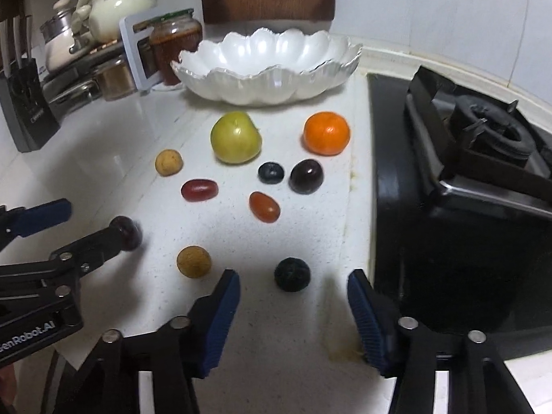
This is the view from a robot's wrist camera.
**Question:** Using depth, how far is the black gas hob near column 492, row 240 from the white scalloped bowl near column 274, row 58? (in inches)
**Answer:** approx 17.7 in

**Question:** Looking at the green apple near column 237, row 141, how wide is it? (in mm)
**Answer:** About 42 mm, judging by the image.

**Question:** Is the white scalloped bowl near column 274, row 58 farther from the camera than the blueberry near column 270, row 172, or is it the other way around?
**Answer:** Looks like the white scalloped bowl.

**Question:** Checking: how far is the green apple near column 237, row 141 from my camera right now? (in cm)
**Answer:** Depth: 20.3 cm.

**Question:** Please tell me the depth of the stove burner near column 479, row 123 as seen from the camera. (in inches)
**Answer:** 6.7 in, roughly.

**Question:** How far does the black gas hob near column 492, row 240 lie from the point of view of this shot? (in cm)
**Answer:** Depth: 16.2 cm.

